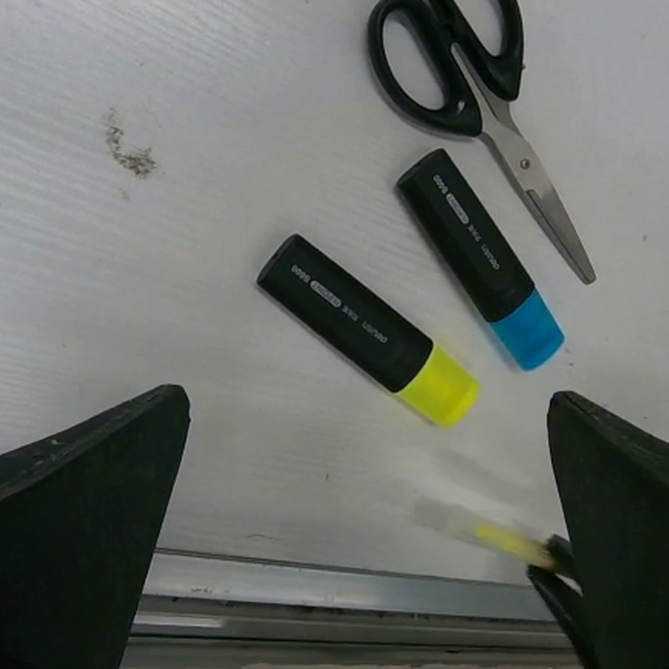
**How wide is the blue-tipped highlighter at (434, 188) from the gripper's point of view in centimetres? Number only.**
2.5

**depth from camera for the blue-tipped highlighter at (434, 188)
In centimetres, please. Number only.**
23.1

